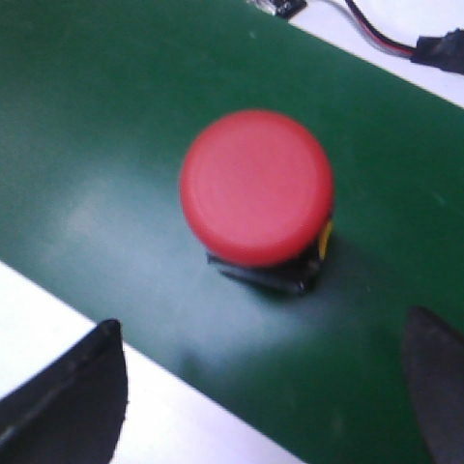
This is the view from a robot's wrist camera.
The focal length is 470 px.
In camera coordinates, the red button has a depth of 10.4 centimeters.
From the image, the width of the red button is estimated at 3.4 centimeters.
